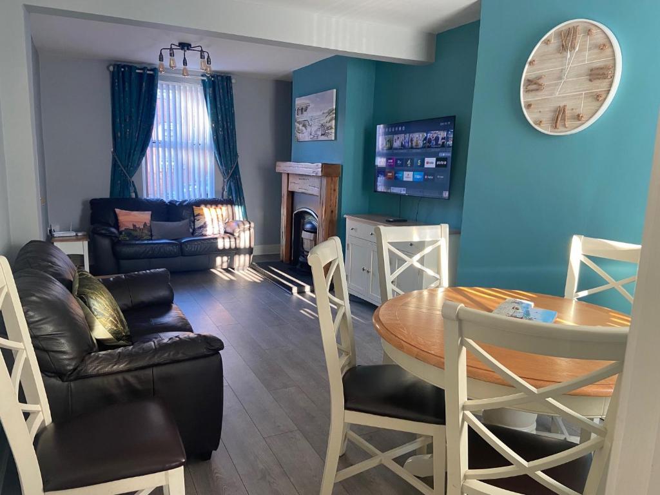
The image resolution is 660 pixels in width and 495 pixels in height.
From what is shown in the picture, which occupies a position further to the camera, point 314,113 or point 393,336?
point 314,113

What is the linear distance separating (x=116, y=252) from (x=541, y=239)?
4.57 m

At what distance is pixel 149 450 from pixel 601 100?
2830 mm

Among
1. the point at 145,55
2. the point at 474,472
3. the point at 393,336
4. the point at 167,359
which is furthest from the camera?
the point at 145,55

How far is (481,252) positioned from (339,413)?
2073 millimetres

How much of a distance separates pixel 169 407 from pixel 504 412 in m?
1.45

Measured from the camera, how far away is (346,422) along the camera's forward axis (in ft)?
6.16

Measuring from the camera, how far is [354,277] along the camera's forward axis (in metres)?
4.95

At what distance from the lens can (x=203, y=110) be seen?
678cm

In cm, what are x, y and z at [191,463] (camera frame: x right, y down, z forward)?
(-63, 98, 219)

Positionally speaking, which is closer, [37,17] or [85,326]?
[85,326]

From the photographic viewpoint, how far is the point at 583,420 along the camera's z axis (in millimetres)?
1068

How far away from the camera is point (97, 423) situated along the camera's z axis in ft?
5.22

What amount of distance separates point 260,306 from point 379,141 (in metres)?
2.09

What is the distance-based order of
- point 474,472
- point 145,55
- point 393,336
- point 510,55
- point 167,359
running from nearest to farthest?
point 474,472 < point 393,336 < point 167,359 < point 510,55 < point 145,55

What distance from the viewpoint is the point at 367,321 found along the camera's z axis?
4.31 metres

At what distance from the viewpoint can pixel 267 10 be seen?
380 centimetres

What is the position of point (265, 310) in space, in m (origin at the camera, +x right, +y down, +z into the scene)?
(-0.61, 0.59, 4.51)

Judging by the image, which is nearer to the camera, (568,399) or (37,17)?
(568,399)

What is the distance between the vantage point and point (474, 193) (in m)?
3.52

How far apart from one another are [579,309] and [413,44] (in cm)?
321

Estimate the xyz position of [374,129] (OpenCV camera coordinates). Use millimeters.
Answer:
(506, -1329, 5445)

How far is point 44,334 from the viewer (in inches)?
69.9
